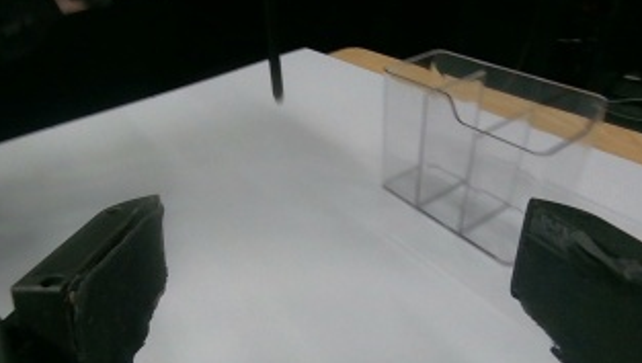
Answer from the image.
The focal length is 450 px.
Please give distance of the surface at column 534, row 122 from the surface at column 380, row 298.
~15.3 centimeters
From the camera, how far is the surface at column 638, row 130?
~164.8 centimeters
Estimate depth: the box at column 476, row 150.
~27.9 centimeters
